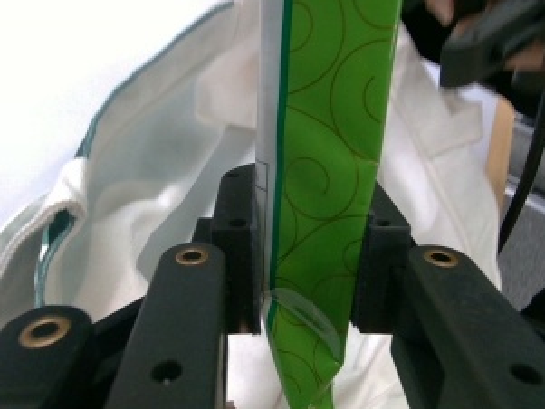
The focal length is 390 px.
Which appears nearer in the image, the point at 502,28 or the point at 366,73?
the point at 366,73

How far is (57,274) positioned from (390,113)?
9.34 inches

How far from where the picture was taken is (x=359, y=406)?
0.579ft

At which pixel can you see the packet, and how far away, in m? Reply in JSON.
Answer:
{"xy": [326, 127], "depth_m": 0.076}

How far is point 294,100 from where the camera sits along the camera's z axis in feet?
0.247

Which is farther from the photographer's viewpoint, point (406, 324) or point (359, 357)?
point (359, 357)

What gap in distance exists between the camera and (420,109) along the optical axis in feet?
0.920

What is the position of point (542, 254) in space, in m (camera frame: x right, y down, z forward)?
(0.786, 0.145, 1.144)

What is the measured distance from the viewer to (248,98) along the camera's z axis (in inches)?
12.12

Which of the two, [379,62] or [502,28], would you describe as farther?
[502,28]

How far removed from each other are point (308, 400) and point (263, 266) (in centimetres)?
3.7

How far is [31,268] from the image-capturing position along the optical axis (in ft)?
0.418

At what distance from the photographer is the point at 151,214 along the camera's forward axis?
0.200 meters

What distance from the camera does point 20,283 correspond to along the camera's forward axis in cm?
12.7

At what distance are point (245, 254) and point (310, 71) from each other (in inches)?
1.53

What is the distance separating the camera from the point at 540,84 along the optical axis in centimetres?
25.4

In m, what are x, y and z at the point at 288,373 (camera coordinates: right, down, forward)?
(0.004, 0.041, 0.095)
